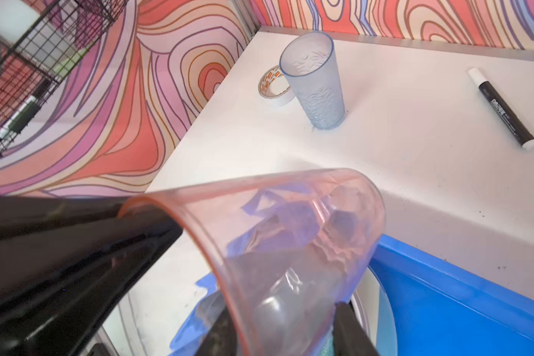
Q1. hand lined up w/ the bluish tumbler to within 3 centimetres?
A1. Nope.

Q2. How much reach is still needed along the approach axis to get level with the bluish tumbler?
A2. 32.8 centimetres.

